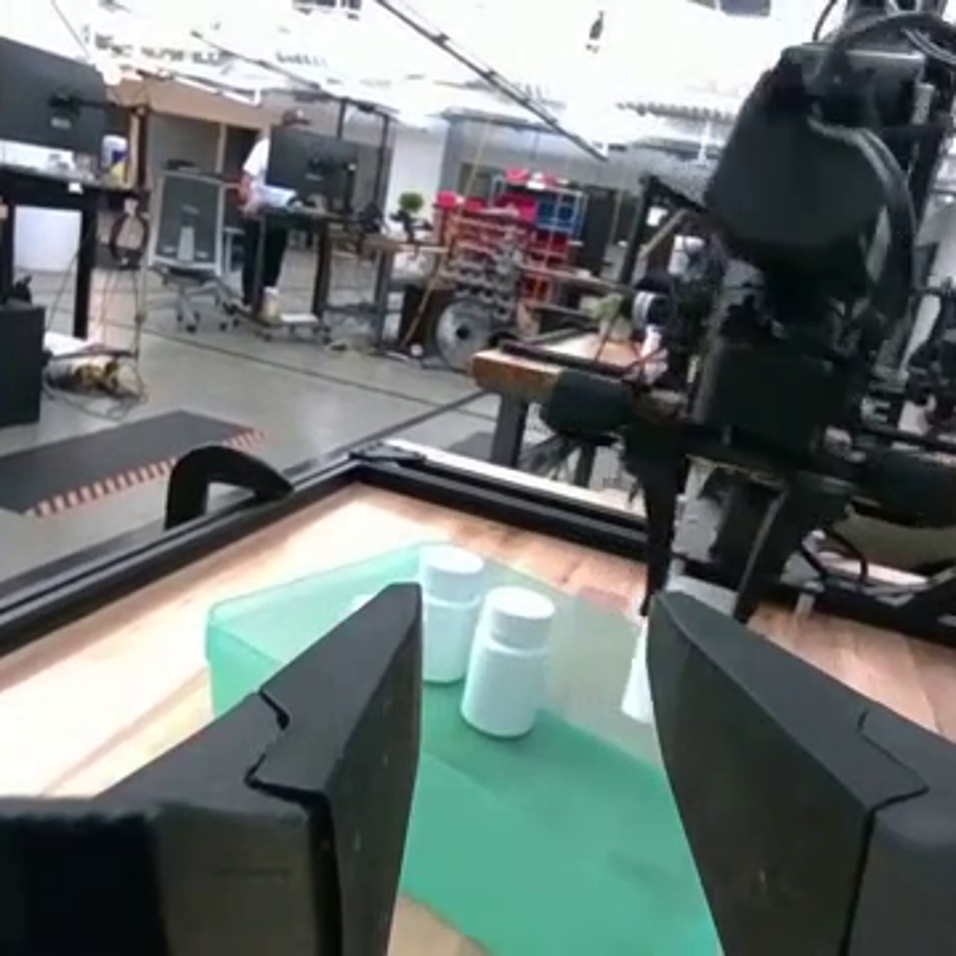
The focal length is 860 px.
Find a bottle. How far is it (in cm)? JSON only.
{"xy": [511, 638], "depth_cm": 45.0}
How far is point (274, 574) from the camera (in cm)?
62.3
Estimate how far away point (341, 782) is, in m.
0.07
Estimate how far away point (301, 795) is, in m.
0.06
